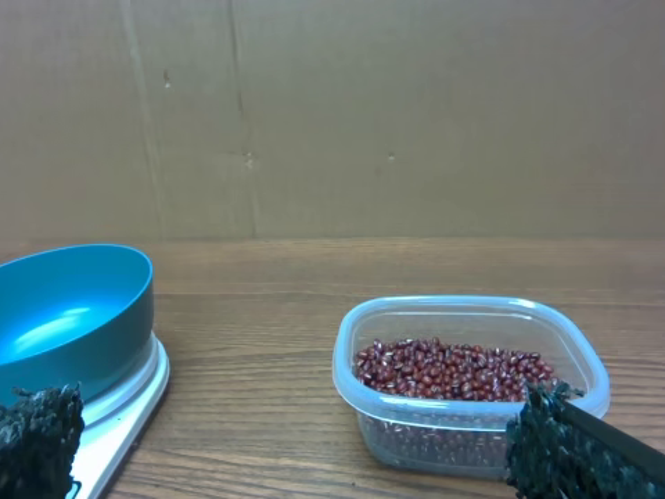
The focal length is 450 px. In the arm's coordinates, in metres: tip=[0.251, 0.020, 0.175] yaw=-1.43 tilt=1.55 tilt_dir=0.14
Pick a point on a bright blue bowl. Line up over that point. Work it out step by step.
Bright blue bowl: at (40, 326)
Going straight down, the gripper lands: below the image
Offset right in the image ≈ -0.245 m
Offset up in the image ≈ 0.255 m
Image right, in the arm's axes = (cos(yaw), sin(yaw)) = (cos(-1.43), sin(-1.43)) = (0.140, -0.990)
Image up, in the arm's axes = (-sin(yaw), cos(yaw)) = (0.990, 0.140)
Move = offset right · image right + offset up · image up = -0.245 · (0.140, -0.990) + 0.255 · (0.990, 0.140) = (0.218, 0.278) m
Target = tip + move = (0.251, 0.020) + (0.218, 0.278) = (0.469, 0.298) m
Length of the move = √(0.218² + 0.278²) = 0.353 m
Lined up before the move (within 0.02 m)? 0.353 ≥ 0.02, so no
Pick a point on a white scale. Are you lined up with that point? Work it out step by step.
White scale: at (118, 410)
Going straight down, the gripper lands: below the image
Offset right in the image ≈ -0.148 m
Offset up in the image ≈ 0.173 m
Image right, in the arm's axes = (cos(yaw), sin(yaw)) = (cos(-1.43), sin(-1.43)) = (0.140, -0.990)
Image up, in the arm's axes = (-sin(yaw), cos(yaw)) = (0.990, 0.140)
Move = offset right · image right + offset up · image up = -0.148 · (0.140, -0.990) + 0.173 · (0.990, 0.140) = (0.151, 0.171) m
Target = tip + move = (0.251, 0.020) + (0.151, 0.171) = (0.402, 0.191) m
Length of the move = √(0.151² + 0.171²) = 0.228 m
Lined up (within 0.02 m)? 0.228 ≥ 0.02, so no
